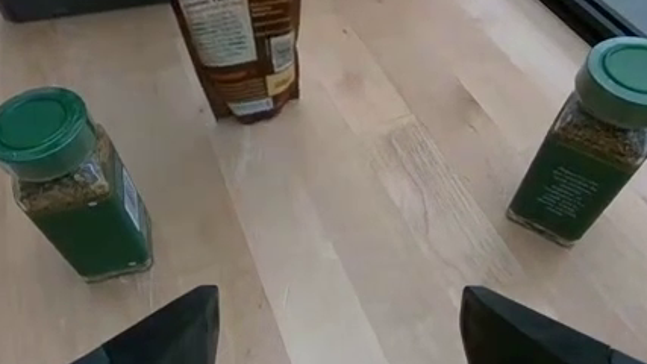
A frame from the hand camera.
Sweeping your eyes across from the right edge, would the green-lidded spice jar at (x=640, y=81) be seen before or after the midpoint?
before
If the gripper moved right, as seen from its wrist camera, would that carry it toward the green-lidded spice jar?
yes
